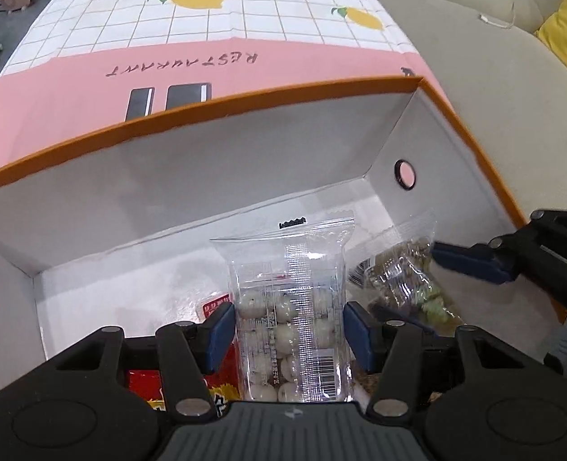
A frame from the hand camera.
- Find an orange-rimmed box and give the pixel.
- x=183, y=111
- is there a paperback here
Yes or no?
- No.
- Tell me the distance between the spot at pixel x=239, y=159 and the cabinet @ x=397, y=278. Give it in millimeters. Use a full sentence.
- I can't tell, because I don't see any cabinet.
